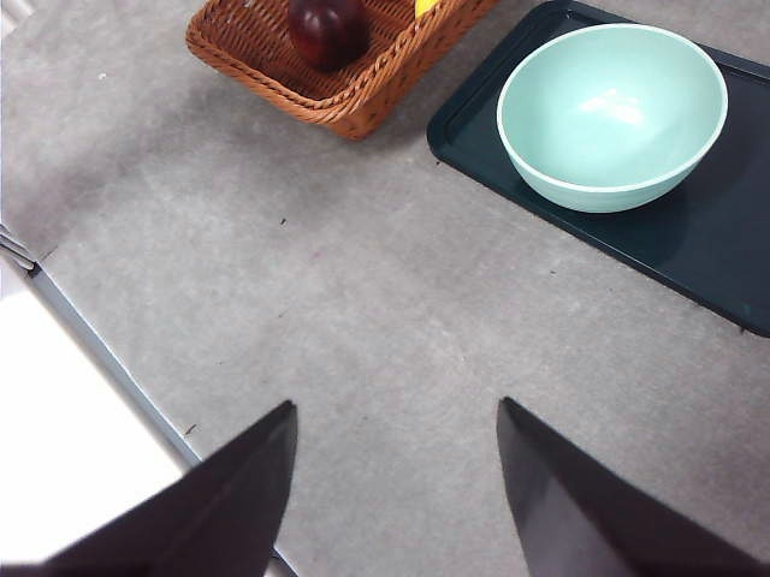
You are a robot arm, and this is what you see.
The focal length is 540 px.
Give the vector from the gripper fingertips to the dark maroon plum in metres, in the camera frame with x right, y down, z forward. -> -0.051, -0.220, 0.281
